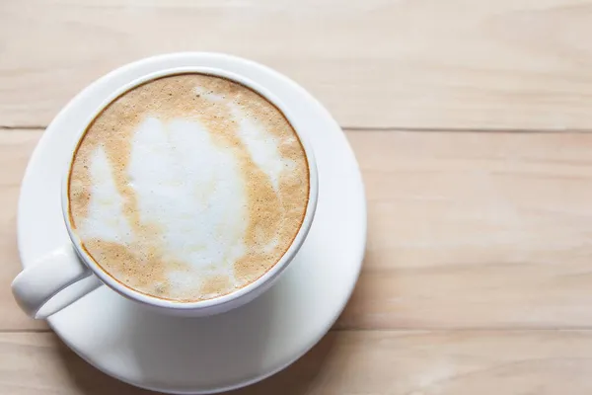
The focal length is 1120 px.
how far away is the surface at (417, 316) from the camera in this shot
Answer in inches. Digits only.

20

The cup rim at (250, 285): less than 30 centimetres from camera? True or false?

false

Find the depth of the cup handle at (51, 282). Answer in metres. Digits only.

0.42

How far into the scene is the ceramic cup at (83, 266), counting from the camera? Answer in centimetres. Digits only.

43

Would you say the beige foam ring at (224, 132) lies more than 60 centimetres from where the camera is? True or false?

false

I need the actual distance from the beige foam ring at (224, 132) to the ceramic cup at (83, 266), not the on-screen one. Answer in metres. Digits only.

0.08

